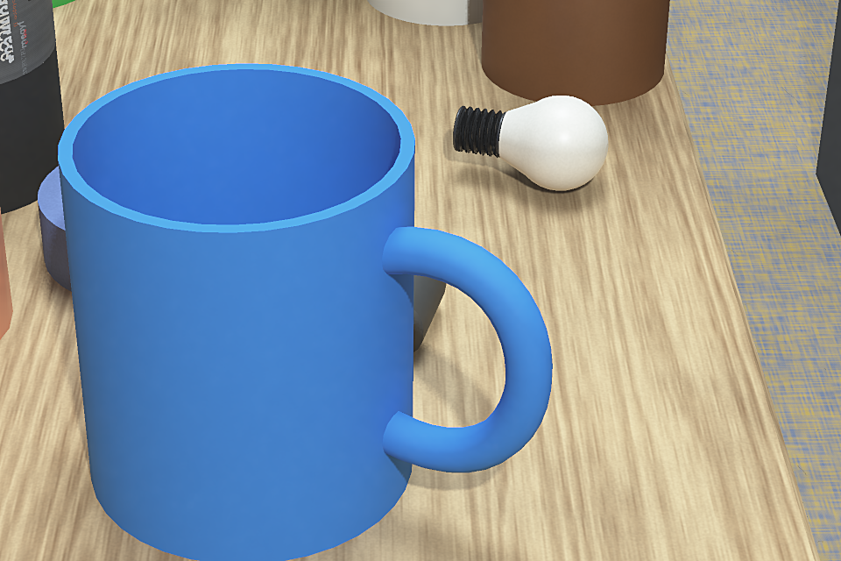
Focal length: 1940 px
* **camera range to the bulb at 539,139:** 550 mm
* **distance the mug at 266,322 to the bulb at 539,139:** 177 mm
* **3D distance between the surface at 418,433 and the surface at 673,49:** 1767 mm
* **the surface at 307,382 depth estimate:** 404 mm
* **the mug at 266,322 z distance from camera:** 393 mm
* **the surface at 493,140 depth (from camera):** 561 mm
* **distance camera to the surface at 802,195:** 1875 mm
